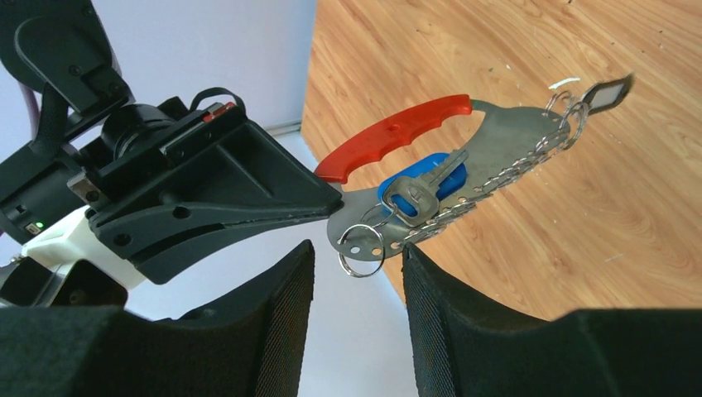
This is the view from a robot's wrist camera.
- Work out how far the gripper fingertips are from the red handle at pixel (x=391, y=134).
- 82 millimeters
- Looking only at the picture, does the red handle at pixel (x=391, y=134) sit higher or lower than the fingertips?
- higher
